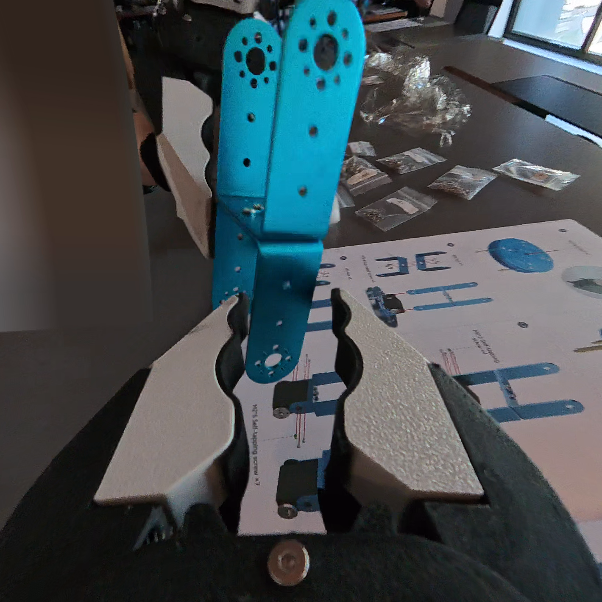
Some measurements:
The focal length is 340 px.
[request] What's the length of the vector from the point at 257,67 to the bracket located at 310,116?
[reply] 4.4 centimeters.
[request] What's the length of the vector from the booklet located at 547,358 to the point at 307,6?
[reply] 18.9 centimeters.
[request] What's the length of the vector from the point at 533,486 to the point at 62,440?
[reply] 21.0 centimeters.
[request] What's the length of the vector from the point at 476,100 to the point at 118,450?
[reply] 59.7 centimeters.
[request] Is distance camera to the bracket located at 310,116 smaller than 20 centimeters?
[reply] Yep.
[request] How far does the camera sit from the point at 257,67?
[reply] 13.0 centimeters.
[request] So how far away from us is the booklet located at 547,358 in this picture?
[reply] 18.2 centimeters.
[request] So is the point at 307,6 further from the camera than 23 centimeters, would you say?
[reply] Nope.
